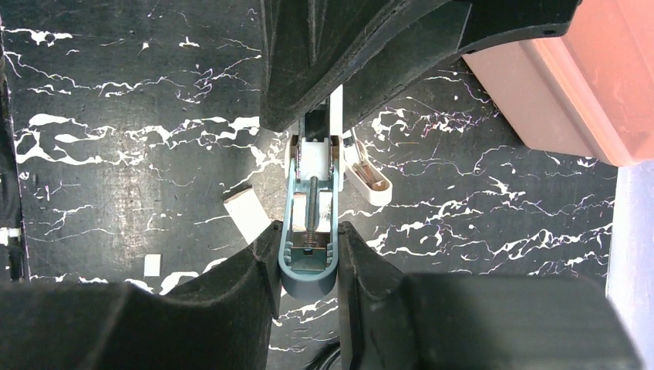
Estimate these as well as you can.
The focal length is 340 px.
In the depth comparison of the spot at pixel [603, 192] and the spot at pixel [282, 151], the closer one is the spot at pixel [282, 151].
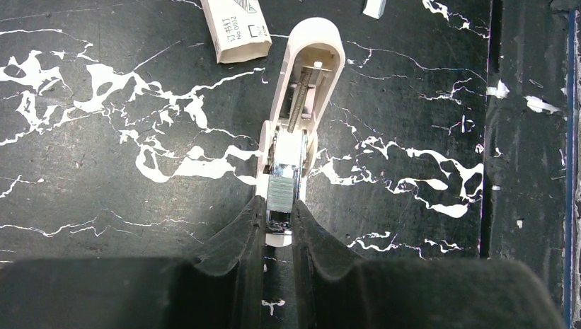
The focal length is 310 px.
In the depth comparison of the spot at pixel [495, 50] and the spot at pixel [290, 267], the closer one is the spot at pixel [290, 267].
